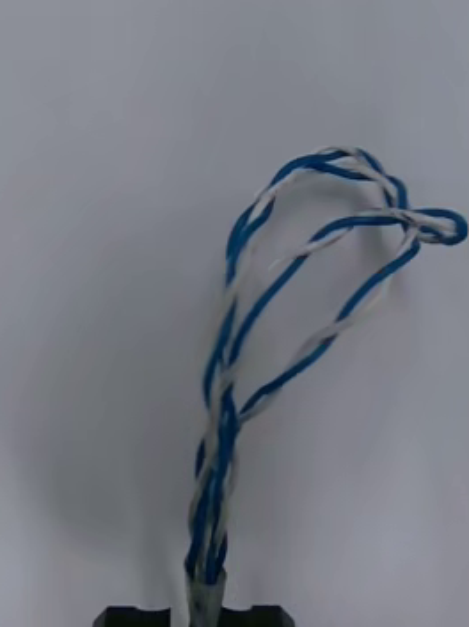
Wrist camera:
What distance separates point [246, 400] from the camera? [meters]
0.115
Tell me the distance from the viewpoint to point [123, 304]. [meters]
0.111
Find the distance between point [375, 524] and the camera. [meters]
0.121
I want to know how far point [377, 158] is from the camera. [meters]
0.105
